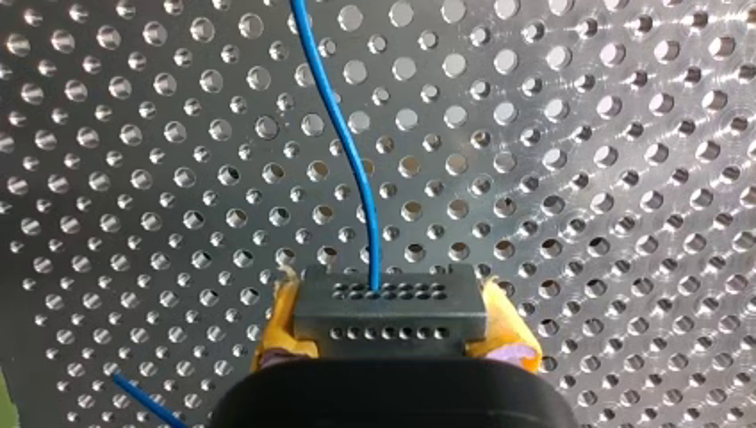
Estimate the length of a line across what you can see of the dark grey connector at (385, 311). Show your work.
True size ≈ 4.1 cm
Opposite edges: (293, 312), (483, 310)
Apparent size = √((483 - 293)² + (312 - 310)²) = 190 px
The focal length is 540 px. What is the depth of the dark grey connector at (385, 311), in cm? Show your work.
Distance = focal length × true size / apparent size = 540 × 4.1 / 190 = 11.7 cm
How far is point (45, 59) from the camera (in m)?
0.23
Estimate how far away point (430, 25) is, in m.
0.21
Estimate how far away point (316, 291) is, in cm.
12.1
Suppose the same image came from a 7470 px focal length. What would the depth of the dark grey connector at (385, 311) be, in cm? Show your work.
Distance = focal length × true size / apparent size = 7470 × 4.1 / 190 = 161.2 cm
